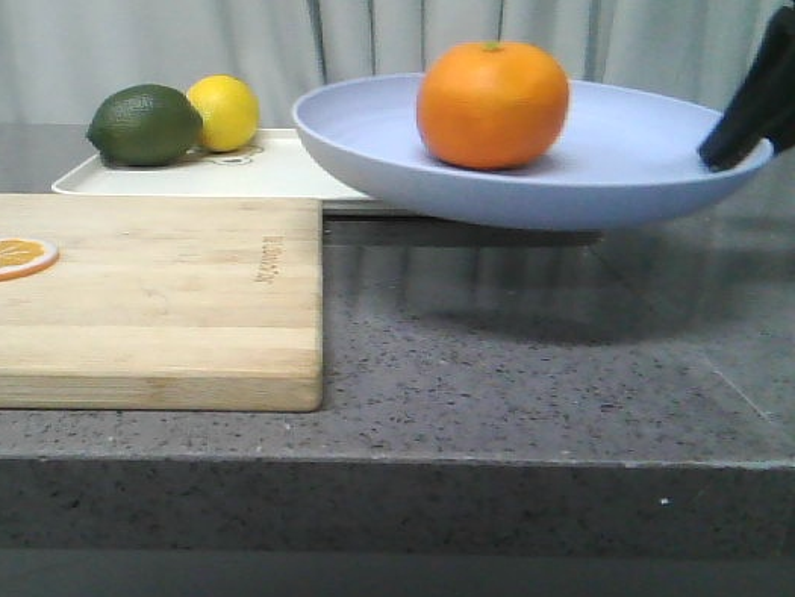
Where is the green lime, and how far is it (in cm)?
(147, 125), 58.5 cm
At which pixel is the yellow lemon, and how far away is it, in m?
(229, 109), 0.640 m
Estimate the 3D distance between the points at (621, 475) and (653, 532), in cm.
2.7
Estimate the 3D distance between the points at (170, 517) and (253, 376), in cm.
5.5
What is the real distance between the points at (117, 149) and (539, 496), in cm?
45.9
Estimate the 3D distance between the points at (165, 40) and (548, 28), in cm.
41.3
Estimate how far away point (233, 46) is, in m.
0.828
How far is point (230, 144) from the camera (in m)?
0.656
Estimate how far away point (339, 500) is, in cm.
24.8
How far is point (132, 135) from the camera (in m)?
0.584
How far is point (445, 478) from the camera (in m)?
0.244
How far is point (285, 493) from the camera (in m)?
0.248
